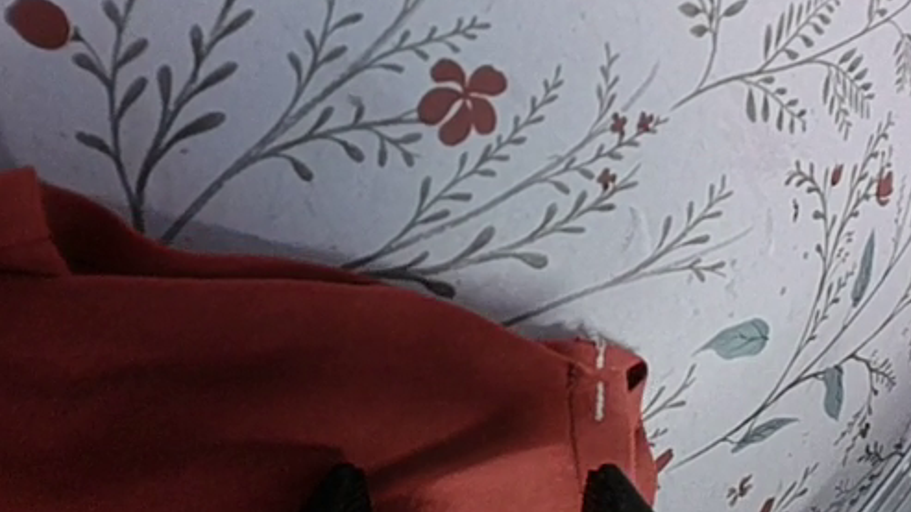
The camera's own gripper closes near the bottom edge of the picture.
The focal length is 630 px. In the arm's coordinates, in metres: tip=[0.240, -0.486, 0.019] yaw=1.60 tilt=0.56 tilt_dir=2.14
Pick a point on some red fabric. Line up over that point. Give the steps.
Red fabric: pixel (121, 409)
Spot straight below the gripper: (451, 463)
Gap right in the picture ≈ -0.051 m
Gap up in the picture ≈ 0.022 m
Picture right, in the arm's axes = (cos(yaw), sin(yaw)) = (cos(1.60), sin(1.60)) = (-0.029, 1.000)
Picture up, in the arm's axes = (-sin(yaw), cos(yaw)) = (-1.000, -0.029)
Move = gap right · picture right + gap up · picture up = -0.051 · (-0.029, 1.000) + 0.022 · (-1.000, -0.029) = (-0.021, -0.052) m
Goal = tip + move = (0.240, -0.486) + (-0.021, -0.052) = (0.219, -0.538) m
Length of the move = √((-0.021)² + (-0.052)²) = 0.056 m
Lined up already (within 0.02 m)? 0.056 ≥ 0.02, so no
